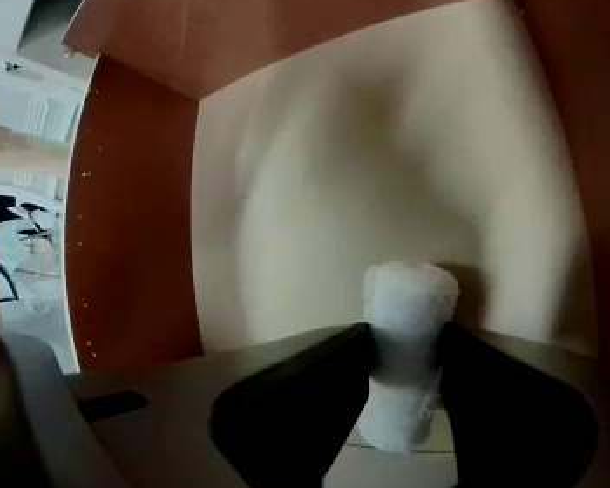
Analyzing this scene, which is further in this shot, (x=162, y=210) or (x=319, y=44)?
(x=162, y=210)

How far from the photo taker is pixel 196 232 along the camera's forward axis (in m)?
0.25

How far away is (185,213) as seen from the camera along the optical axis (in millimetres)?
248

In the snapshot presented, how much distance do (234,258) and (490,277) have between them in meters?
0.18

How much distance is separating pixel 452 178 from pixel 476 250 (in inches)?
1.58

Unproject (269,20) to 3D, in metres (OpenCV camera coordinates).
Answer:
(-0.036, -0.148, 0.150)

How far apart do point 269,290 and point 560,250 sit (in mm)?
181

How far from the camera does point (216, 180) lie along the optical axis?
23.0 centimetres

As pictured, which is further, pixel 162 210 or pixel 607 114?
pixel 162 210

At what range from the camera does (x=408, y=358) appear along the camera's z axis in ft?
0.34

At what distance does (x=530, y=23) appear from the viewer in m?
0.08

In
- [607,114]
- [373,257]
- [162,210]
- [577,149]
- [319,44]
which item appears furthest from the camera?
[162,210]

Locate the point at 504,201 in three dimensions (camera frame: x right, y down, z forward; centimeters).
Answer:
(9.6, -1.9, 10.3)

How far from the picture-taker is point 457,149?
0.12 metres

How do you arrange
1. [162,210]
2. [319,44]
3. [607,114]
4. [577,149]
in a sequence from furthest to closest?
[162,210]
[319,44]
[577,149]
[607,114]

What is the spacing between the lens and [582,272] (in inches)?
3.19

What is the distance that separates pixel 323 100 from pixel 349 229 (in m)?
0.09

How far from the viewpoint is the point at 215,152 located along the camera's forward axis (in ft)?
0.76

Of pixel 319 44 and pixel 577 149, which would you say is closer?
pixel 577 149

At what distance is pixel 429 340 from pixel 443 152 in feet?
0.31

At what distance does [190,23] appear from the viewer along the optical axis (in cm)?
15.2

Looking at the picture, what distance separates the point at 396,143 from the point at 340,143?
37 millimetres

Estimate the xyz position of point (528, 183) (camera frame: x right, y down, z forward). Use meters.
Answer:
(0.107, -0.027, 0.095)
